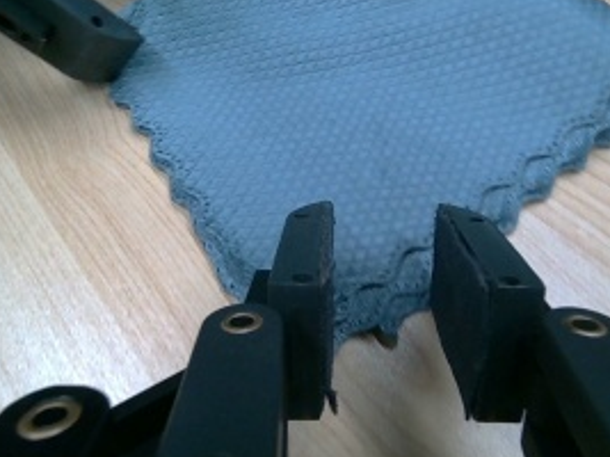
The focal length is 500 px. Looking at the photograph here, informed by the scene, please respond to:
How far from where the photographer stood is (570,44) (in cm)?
12.4

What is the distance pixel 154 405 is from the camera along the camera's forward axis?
6.4 cm

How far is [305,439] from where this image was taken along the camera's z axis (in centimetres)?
9.8

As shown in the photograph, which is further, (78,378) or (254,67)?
(254,67)

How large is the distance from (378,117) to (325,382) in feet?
0.237

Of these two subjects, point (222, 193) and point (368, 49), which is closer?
point (222, 193)

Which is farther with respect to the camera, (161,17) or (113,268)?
(161,17)

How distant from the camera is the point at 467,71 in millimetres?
128

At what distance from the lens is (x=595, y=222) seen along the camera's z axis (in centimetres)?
11.5

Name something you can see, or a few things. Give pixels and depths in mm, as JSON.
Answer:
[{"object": "cloth", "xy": [398, 83], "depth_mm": 130}]

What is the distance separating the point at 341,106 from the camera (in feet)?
0.418

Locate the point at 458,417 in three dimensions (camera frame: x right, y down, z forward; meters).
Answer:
(0.031, 0.038, 0.097)

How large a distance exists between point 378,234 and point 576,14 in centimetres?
8.5

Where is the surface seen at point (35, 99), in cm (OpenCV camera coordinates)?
(-7.9, -3.8, 15.2)

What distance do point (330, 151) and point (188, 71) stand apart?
2.08 inches

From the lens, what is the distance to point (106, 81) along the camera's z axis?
0.151 meters

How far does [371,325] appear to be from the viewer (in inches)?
3.82

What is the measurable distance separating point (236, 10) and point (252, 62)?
20mm
